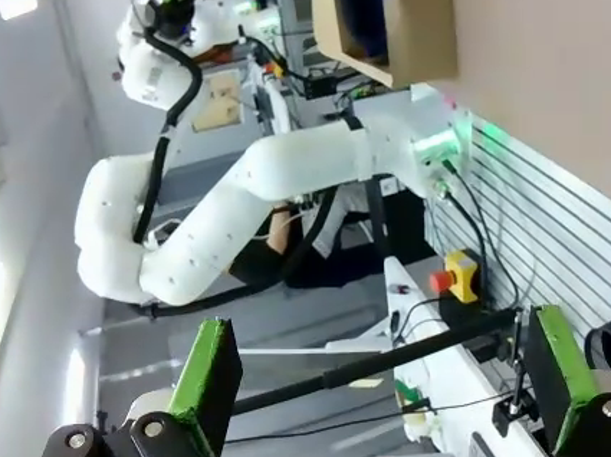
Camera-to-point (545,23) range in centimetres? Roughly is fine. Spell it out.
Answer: Thirty-nine centimetres.
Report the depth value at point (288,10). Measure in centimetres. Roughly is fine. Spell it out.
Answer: Two hundred twenty-one centimetres.
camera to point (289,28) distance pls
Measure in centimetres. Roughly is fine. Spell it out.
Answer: Two hundred twenty-four centimetres.
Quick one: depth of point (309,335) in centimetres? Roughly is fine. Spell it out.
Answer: Three hundred seventy-one centimetres.
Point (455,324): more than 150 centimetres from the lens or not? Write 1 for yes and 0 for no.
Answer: 0
